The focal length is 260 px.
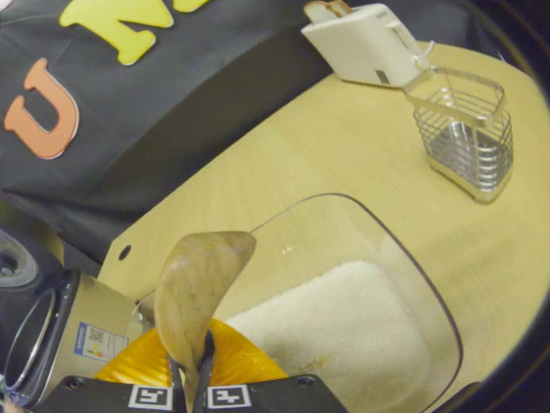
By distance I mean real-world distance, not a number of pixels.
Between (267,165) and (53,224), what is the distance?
82.5 centimetres

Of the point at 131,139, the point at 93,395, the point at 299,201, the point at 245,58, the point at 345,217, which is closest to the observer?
the point at 93,395

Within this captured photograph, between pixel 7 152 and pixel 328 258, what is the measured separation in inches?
39.09

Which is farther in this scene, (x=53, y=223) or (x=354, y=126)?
(x=53, y=223)

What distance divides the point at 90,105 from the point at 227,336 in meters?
0.699

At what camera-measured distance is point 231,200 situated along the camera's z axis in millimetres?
472

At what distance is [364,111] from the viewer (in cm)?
43.6

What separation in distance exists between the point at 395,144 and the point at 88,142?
28.62 inches

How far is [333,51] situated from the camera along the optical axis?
0.414 meters

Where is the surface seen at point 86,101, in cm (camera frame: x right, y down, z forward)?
(-45.8, -33.7, 49.1)

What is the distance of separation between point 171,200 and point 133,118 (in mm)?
272

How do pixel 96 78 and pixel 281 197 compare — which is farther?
pixel 96 78

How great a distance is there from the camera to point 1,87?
36.2cm

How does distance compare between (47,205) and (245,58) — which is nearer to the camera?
(245,58)

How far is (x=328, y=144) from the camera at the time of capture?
42.9 centimetres

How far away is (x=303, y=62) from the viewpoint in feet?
1.739

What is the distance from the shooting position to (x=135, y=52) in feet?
1.453

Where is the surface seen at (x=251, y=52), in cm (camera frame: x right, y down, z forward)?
(-1.6, -39.6, 49.5)

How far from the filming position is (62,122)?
0.505 metres

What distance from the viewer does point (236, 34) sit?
459 mm

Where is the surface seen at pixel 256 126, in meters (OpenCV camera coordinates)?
(-0.036, -0.230, 0.635)

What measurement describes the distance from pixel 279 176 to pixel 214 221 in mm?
147

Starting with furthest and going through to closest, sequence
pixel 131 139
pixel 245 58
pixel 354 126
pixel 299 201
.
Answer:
pixel 131 139 > pixel 245 58 > pixel 354 126 > pixel 299 201
